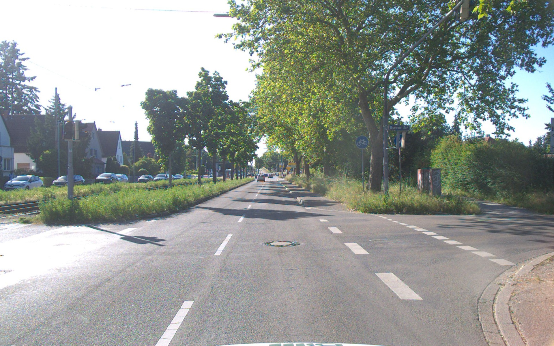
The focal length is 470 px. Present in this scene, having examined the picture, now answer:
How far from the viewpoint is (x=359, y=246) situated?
30.8ft

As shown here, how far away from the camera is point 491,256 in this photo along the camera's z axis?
27.2 ft

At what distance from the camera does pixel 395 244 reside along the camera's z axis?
965 cm

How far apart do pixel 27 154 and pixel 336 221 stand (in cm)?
5783

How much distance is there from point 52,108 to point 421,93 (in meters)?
48.9

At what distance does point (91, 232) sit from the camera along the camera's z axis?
1180cm

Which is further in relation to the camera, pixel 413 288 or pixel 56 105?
pixel 56 105

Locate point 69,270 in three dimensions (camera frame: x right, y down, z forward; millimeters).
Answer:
(-3285, 1479, 7212)

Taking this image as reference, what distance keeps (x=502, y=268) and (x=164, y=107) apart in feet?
60.6

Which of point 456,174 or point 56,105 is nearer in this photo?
point 456,174

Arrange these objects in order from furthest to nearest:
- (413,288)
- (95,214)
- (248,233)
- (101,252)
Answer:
(95,214) → (248,233) → (101,252) → (413,288)

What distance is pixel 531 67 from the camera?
1673cm

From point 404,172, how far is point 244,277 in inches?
1210

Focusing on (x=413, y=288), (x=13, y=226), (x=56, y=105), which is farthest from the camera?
(x=56, y=105)

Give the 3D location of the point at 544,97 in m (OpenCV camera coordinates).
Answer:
(11.20, -2.96, 19.82)

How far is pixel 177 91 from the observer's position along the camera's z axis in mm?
25060

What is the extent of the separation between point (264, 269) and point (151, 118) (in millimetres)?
17890

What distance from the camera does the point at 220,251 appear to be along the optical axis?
8923 millimetres

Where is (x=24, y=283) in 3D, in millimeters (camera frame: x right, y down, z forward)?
(-3486, 1466, 6308)

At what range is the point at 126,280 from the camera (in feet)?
21.1

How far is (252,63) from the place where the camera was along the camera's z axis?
1931 centimetres

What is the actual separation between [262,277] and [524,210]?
529 inches

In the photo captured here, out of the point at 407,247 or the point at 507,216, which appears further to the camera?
the point at 507,216
